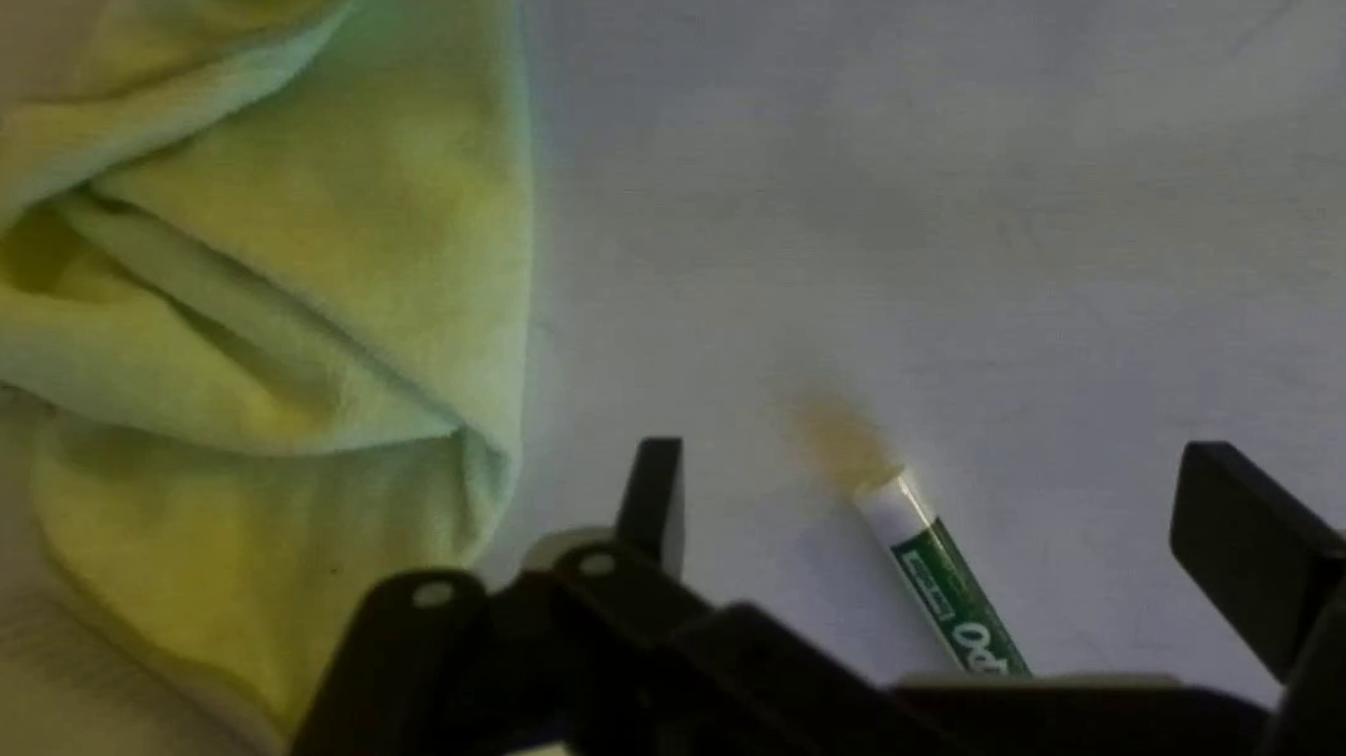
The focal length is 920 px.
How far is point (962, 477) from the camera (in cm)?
26.6
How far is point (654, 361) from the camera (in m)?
0.27
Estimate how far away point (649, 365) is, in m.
0.27
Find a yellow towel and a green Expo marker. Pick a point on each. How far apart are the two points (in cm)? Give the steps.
Yellow towel: at (245, 217), depth ~ 24.2 cm
Green Expo marker: at (897, 512), depth ~ 26.4 cm
Difference in the image plane ~ 19.3 cm
Depth difference = 26.4 - 24.2 = 2.2 cm
Distance = sqrt(difference in the image plane**2 + depth difference**2) = sqrt(19.3**2 + 2.2**2) = 19.4 cm
